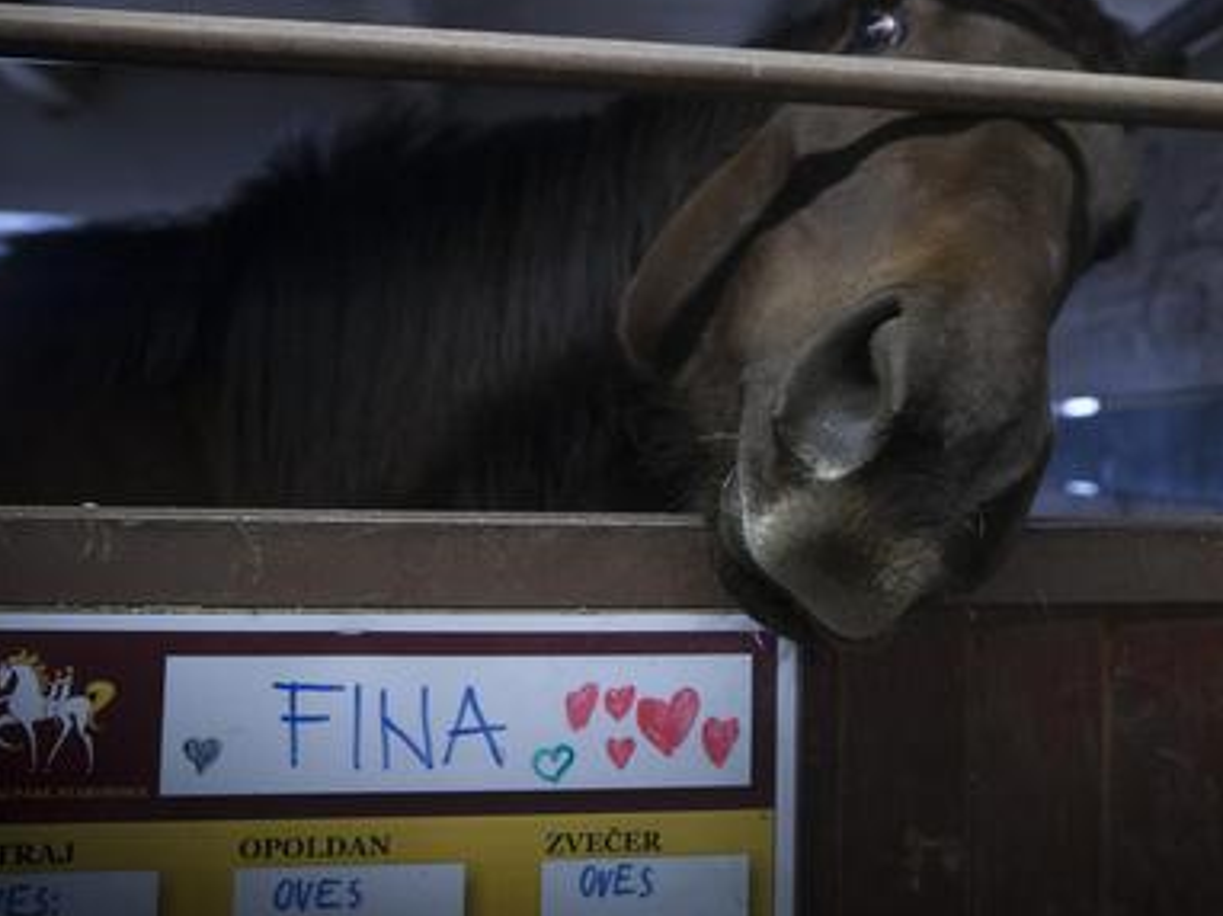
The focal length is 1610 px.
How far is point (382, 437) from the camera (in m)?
1.12
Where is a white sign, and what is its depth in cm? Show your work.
Position in the image: (456, 725)
Endpoints: (168, 725), (750, 719)
Size in pixels = √((750 − 168)² + (725 − 719)²) = 582 px
Real size ≈ 29.0 cm
Distance = focal length × real size ÷ size in pixels = 1610 × 29.0 ÷ 582 = 80.2 cm
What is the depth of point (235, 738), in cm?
77.9
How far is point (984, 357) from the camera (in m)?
0.78
